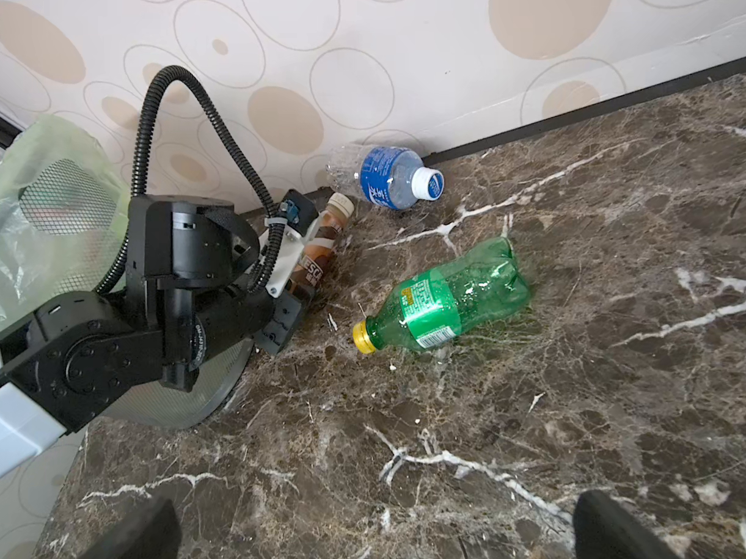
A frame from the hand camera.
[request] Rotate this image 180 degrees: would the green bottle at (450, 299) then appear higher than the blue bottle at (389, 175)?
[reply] yes
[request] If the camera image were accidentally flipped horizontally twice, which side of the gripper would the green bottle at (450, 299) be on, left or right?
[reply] right
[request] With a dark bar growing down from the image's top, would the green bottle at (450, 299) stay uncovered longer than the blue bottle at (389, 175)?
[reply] yes
